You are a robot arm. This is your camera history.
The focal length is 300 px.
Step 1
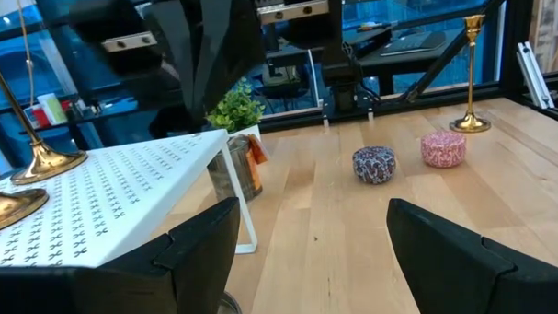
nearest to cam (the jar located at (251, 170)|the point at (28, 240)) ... the point at (28, 240)
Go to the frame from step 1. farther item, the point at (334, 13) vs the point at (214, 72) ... the point at (334, 13)
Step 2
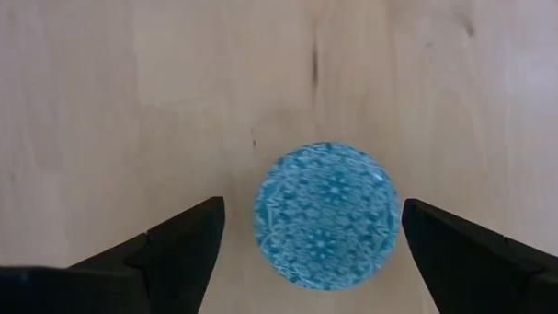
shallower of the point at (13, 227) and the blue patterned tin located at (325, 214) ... the blue patterned tin located at (325, 214)
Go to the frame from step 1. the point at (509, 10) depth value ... 24 inches
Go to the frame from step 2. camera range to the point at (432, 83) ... 7 inches
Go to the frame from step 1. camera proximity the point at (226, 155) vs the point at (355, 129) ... the point at (226, 155)
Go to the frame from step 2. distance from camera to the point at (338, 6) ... 7 inches
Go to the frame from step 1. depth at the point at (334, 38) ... 9 inches
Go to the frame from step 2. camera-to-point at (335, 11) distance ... 7 inches
